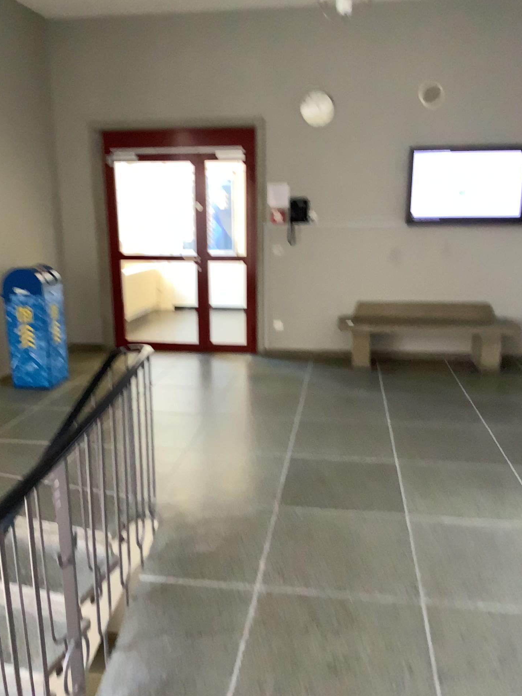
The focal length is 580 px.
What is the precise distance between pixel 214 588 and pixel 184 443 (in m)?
1.57

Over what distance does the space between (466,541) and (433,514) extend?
0.26m

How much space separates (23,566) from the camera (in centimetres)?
239

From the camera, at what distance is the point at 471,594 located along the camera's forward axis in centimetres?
242

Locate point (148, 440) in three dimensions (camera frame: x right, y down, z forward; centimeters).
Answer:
(-55, 46, 283)

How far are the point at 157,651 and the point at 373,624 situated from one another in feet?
2.69

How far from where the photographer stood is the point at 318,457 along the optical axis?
3.71m

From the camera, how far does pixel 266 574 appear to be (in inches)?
100

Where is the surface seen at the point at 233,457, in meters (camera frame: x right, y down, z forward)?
(-0.17, 0.70, 3.71)

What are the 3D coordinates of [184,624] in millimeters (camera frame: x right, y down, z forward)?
(-295, 1067, 2246)

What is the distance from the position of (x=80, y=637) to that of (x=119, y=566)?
0.60 metres

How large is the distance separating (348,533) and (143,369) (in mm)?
1298

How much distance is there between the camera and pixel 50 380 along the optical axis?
4829 mm

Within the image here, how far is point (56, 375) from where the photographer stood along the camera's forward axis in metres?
4.88

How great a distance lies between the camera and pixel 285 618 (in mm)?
2278

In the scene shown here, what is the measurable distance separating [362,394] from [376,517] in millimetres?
1896

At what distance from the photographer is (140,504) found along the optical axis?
270 cm

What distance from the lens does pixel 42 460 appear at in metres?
1.78
